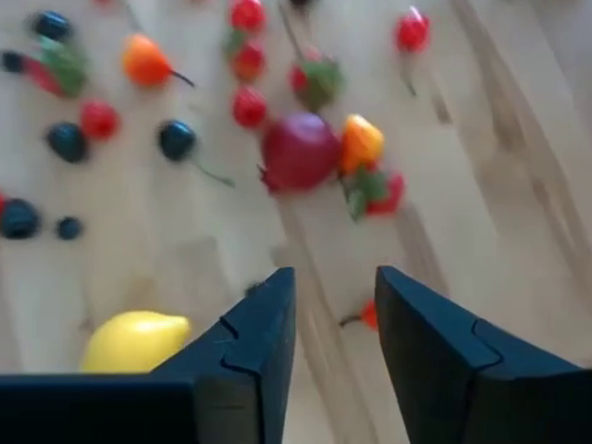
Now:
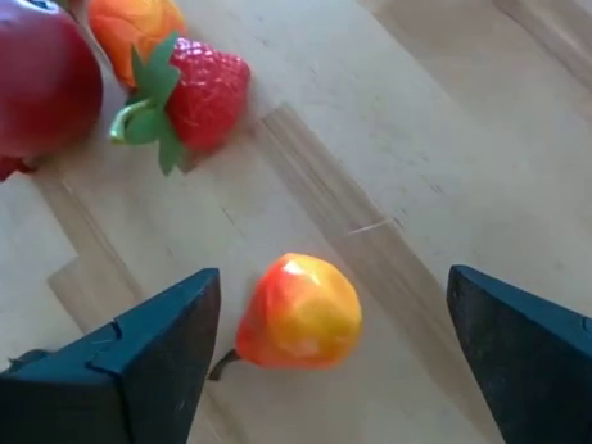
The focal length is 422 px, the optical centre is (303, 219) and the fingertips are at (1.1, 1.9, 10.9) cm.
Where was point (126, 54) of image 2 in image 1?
[353, 160]
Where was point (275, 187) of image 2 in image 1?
[396, 244]
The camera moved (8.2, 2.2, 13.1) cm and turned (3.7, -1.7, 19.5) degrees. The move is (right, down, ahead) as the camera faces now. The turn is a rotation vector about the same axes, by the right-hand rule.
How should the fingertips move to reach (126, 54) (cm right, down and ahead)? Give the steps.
In image 1: (353, 160)
Lens distortion: small
Without the rotation = (353, 160) rotated by (-3.7, 1.7, -19.5) degrees = (347, 172)
Parallax in x = 347 - 126 = 221 px
Pixels from centre = 347 - 303 = 44 px
Depth = (focal length * move right - pixels from centre * move ahead) / parallax = (422 * 8.2 - 44 * 13.1) / 221 = (3460.4 - 576.4) / 221 = 2884 / 221 = 13.0 cm
Right of the camera = (x - centre x) * depth / focal length = (126 - 303) * 13.0 / 422 = -5.5 cm
Down from the camera = (y - centre y) * depth / focal length = (54 - 219) * 13.0 / 422 = -5.1 cm
Offset = (right, down, depth) - fingertips = (-5.5, -5.1, 13.0) - (1.1, 1.9, 10.9) = (-6.6, -7.0, 2.1) cm
If I closed now, would that point be between the fingertips? no
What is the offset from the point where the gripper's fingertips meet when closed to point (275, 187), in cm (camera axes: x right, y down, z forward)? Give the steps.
In image 1: (396, 244)
Lens distortion: small
Without the rotation = (396, 244) rotated by (-3.7, 1.7, -19.5) degrees = (417, 236)
Parallax in x = 417 - 275 = 142 px
Pixels from centre = 417 - 303 = 114 px
Depth = (focal length * move right - pixels from centre * move ahead) / parallax = (422 * 8.2 - 114 * 13.1) / 142 = (3460.4 - 1493.4) / 142 = 1967 / 142 = 13.9 cm
Right of the camera = (x - centre x) * depth / focal length = (275 - 303) * 13.9 / 422 = -0.9 cm
Down from the camera = (y - centre y) * depth / focal length = (187 - 219) * 13.9 / 422 = -1.1 cm
Offset = (right, down, depth) - fingertips = (-0.9, -1.1, 13.9) - (1.1, 1.9, 10.9) = (-2.0, -3.0, 3.0) cm
If I closed now, would that point be between the fingertips? no
